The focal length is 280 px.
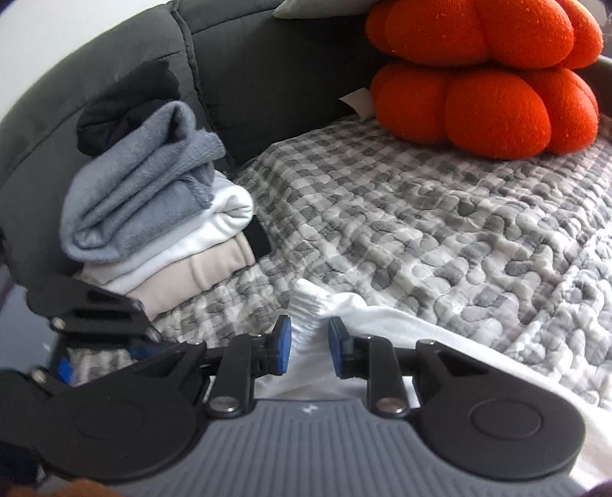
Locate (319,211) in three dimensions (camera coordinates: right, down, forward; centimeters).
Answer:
(1.2, -4.0, 26.8)

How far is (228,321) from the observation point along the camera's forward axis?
0.706 ft

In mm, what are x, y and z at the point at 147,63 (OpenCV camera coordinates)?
(-144, -172, 183)

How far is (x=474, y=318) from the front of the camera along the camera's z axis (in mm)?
146

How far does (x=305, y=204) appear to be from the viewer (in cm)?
28.0

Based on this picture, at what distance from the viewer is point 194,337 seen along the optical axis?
21.2 centimetres

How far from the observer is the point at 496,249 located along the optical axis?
17.3 cm

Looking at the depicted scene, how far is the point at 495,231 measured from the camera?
0.593ft

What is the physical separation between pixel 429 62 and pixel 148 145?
0.310m

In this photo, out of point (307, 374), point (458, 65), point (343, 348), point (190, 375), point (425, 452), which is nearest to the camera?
point (425, 452)

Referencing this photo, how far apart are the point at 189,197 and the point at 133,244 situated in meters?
0.054

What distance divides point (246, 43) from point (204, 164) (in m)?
0.373

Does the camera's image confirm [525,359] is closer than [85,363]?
Yes

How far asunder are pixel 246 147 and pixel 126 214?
13.13 inches

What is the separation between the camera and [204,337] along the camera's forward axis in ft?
0.688

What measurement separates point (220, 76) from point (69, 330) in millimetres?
467

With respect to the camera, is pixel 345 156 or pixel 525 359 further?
pixel 345 156

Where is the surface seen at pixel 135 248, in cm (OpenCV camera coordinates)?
(-12.5, -0.4, 18.0)

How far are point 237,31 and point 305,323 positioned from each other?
531 mm

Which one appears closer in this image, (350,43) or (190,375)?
(190,375)

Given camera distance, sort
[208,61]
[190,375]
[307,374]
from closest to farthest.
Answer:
1. [190,375]
2. [307,374]
3. [208,61]

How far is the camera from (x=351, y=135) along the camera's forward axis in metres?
0.391

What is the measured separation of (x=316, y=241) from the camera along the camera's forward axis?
0.244 metres
